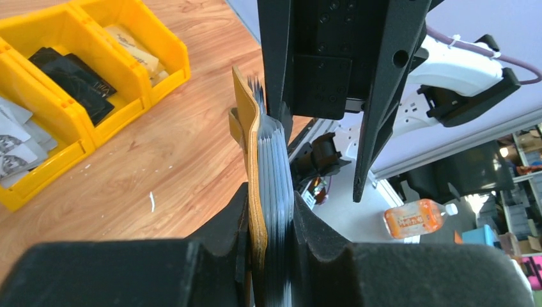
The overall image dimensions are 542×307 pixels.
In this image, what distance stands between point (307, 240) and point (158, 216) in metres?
0.425

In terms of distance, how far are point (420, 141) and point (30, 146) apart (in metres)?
0.899

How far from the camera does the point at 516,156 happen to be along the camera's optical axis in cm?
450.3

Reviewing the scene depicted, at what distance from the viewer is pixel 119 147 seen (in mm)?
447

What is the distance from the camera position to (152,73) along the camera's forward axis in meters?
0.523

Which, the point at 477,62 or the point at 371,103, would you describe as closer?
the point at 371,103

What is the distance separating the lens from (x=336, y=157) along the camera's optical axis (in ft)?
1.931

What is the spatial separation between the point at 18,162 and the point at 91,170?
0.277ft

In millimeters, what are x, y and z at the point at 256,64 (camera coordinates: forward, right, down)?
(773, -54, -256)

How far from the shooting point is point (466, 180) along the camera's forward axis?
89.96 inches

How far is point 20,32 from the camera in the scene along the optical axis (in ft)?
1.193

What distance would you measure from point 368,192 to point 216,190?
0.564m

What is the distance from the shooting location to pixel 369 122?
0.150 m

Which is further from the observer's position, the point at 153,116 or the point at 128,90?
the point at 153,116

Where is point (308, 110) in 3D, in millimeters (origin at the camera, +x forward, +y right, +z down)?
(211, 25, -35)

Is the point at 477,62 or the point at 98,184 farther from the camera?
the point at 98,184

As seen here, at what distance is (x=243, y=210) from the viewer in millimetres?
109
